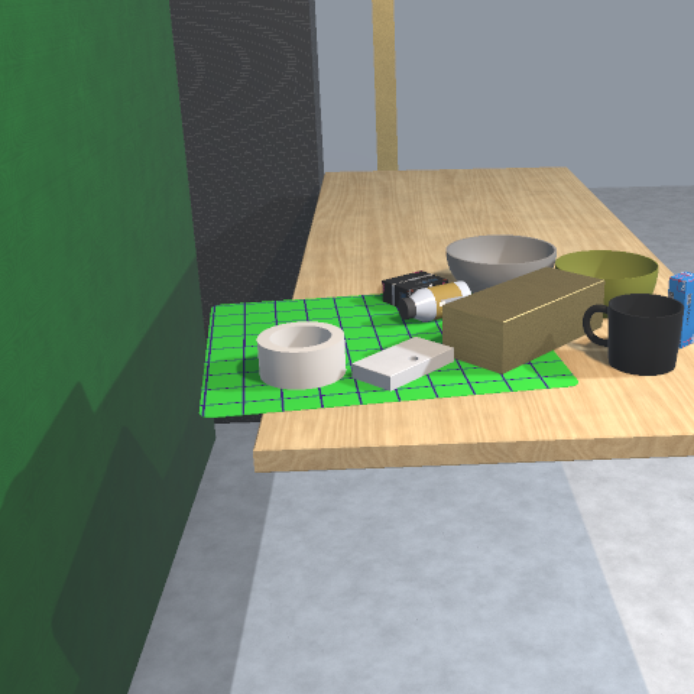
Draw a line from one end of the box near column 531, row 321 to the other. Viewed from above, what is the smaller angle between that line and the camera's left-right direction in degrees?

43°

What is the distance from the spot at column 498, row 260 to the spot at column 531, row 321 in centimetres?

35.5 cm

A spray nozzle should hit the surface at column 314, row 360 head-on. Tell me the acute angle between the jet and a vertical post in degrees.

90°

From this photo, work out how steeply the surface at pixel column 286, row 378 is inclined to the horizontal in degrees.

90°

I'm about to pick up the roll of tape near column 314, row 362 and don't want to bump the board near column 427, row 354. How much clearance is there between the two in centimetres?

1.2 cm

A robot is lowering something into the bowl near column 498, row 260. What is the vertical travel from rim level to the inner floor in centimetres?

6.6 cm

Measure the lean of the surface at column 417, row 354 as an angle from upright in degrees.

89°

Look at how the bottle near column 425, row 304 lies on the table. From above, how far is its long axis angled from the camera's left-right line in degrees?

26°

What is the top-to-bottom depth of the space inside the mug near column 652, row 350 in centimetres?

7.0 cm

